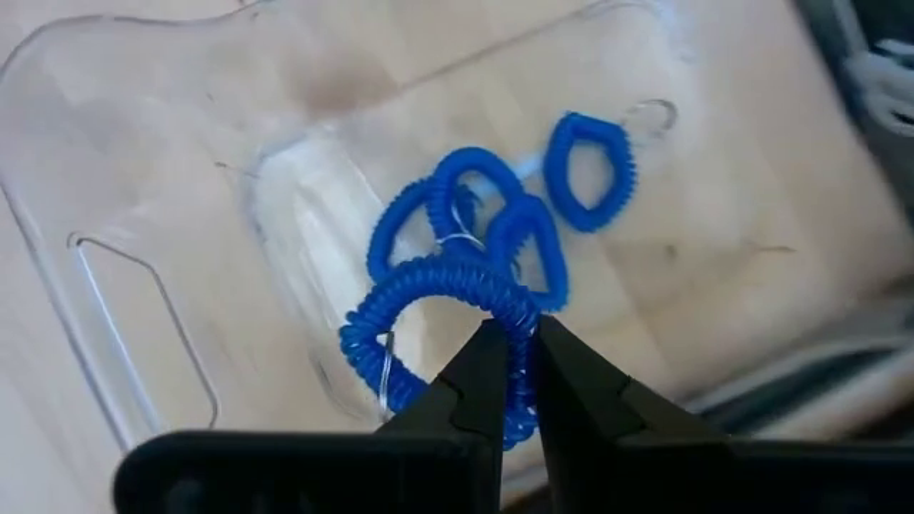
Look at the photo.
Estimate the blue coil at [579, 127]'s real width, not how big it looks in the image.
Answer: 4.5 cm.
